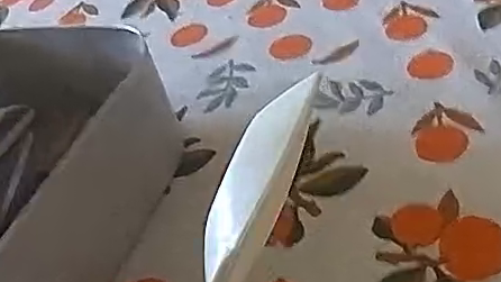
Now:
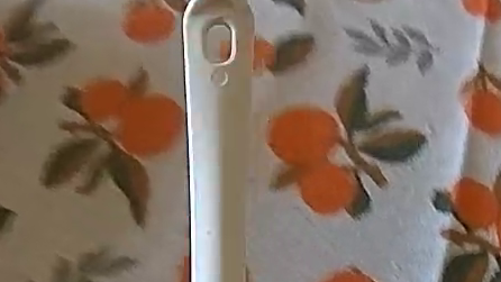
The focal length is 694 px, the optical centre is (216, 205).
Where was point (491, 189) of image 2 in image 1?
out of view
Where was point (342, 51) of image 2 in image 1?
out of view
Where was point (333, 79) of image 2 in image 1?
out of view
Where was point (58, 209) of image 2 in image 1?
out of view
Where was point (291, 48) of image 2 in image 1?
out of view
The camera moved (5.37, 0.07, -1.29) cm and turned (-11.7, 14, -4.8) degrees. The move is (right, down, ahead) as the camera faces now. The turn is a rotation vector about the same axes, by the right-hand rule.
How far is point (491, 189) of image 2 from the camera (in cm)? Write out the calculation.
Match in image 1: out of view, so can't triangulate
Estimated depth ≈ 22.6 cm
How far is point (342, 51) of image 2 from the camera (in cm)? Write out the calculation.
Match in image 1: out of view, so can't triangulate
Estimated depth ≈ 26.1 cm
